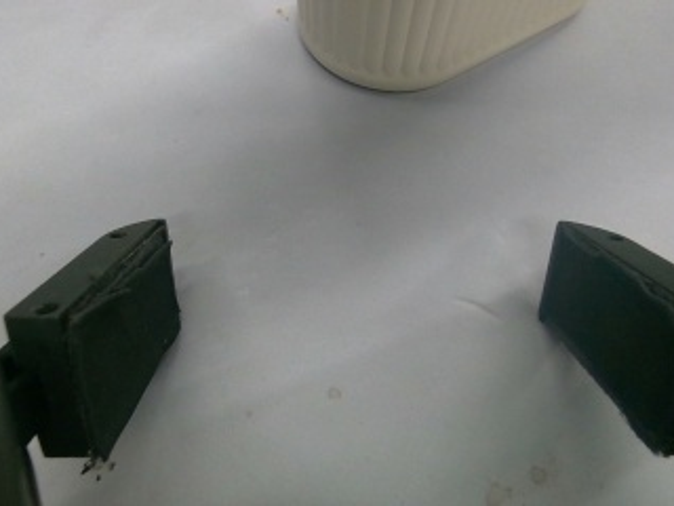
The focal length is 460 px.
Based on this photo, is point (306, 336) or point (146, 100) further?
point (146, 100)

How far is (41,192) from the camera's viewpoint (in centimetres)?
10.9

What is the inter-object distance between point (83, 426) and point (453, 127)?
10.6 centimetres

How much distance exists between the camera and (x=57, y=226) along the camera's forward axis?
10.5cm

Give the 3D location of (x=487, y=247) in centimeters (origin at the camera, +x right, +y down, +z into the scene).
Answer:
(3.5, -0.1, 10.8)

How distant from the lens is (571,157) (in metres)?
0.120

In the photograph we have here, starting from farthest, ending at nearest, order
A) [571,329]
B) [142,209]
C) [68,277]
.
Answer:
[142,209] → [571,329] → [68,277]

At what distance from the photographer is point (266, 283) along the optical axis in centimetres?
10.2

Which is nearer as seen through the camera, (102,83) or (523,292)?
(523,292)

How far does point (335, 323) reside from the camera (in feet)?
0.323

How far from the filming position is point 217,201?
0.110 meters

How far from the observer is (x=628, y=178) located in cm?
11.8

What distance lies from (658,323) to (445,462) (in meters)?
0.045

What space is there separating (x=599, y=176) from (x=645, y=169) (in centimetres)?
1.3

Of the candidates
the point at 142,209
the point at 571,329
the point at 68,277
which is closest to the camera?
the point at 68,277

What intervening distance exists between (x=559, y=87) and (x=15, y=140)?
148 millimetres

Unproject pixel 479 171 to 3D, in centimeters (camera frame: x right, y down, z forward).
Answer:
(3.6, -2.1, 11.6)

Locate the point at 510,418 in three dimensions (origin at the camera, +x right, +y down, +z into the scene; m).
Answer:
(0.035, 0.033, 0.092)

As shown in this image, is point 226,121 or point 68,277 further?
point 226,121

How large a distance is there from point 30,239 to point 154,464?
0.060 m

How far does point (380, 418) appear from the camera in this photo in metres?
0.091

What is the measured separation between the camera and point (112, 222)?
0.106m

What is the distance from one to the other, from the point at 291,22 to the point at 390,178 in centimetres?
6.2
